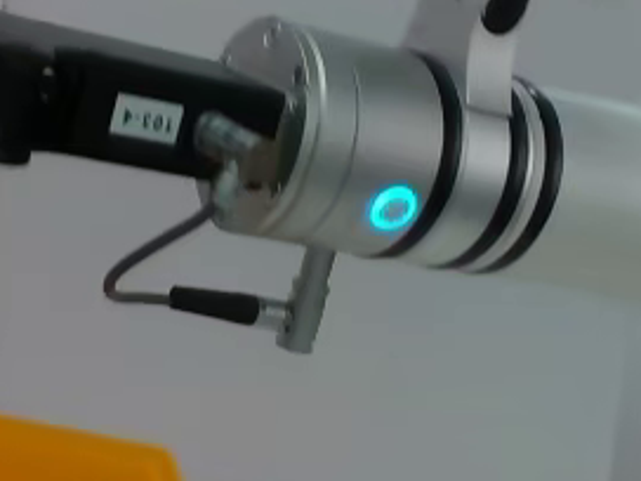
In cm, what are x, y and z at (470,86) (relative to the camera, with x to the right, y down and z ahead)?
(4.5, -4.7, 44.7)

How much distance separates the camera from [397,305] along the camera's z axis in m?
0.864

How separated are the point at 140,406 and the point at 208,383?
0.157ft

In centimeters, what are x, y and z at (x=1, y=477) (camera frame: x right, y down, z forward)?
(-12.5, 9.3, 55.4)

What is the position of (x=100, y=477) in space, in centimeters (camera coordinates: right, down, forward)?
(-8.4, 9.1, 54.0)

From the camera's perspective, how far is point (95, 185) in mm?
903

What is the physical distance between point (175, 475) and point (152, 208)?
375 millimetres

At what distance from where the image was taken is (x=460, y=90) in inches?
17.65

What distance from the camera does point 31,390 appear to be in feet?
2.997

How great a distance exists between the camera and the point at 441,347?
2.820 ft

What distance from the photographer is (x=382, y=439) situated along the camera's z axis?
0.867 m

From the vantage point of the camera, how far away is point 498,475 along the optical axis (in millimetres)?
854

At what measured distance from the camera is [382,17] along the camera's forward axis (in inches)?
34.09

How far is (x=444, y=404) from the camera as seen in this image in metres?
0.859
